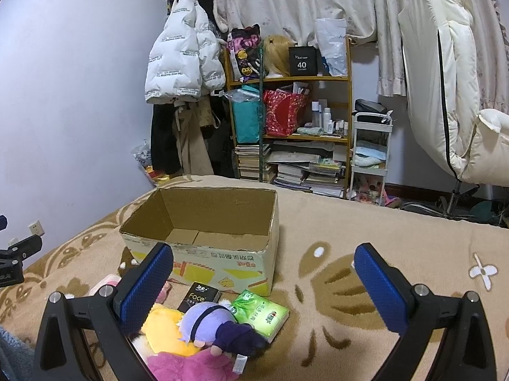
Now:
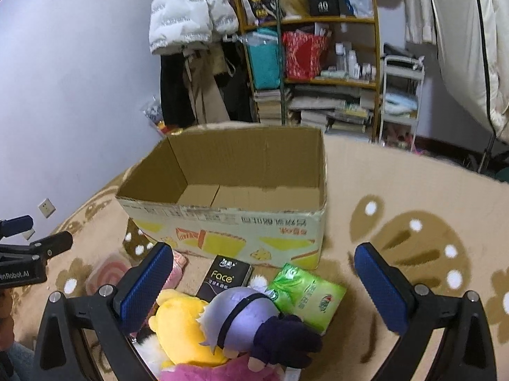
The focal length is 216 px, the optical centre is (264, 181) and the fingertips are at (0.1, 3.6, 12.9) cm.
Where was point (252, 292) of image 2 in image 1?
[216, 304]
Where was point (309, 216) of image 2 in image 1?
[255, 253]
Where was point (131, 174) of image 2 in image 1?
[130, 216]
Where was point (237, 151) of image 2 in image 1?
[213, 204]
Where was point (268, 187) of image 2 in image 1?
[237, 234]
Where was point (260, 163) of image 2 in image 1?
[230, 215]
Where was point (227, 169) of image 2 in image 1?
[205, 218]
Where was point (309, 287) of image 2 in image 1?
[259, 306]
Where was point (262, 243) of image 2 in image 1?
[226, 273]
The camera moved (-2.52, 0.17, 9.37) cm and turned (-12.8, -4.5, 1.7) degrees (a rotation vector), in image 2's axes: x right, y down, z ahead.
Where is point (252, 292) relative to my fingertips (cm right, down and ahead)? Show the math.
Same point in image 1: (216, 304)
Lens distortion: too large to triangulate
Estimated depth: about 17.3 cm
Right of the camera: about -1.1 cm
Down from the camera: about 9.8 cm
Offset = (right, down, depth) - fingertips = (-1.1, 9.8, 17.3) - (0.1, 3.6, 12.9) = (-1.2, 6.2, 4.4) cm
Would closing now pinch that exact spot? no
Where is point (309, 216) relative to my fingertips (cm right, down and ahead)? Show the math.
Same point in image 1: (255, 253)
Lens distortion: small
Without the rotation = (255, 253) rotated by (12.8, 4.5, -1.7) degrees = (273, 202)
Parallax in x = 273 - 309 = -36 px
Pixels from centre = 273 - 264 = 9 px
Depth = (focal length * move right - pixels from centre * move ahead) / parallax = (216 * (-2.52) - 9 * 9.37) / (-36) = (-544.32 - 84.33) / (-36) = -628.65 / (-36) = 17.5 cm
Right of the camera: about 3.8 cm
Down from the camera: about 2.8 cm
Offset = (right, down, depth) - fingertips = (3.8, 2.8, 17.5) - (0.1, 3.6, 12.9) = (3.7, -0.8, 4.6) cm
Would closing now pinch that exact spot? no
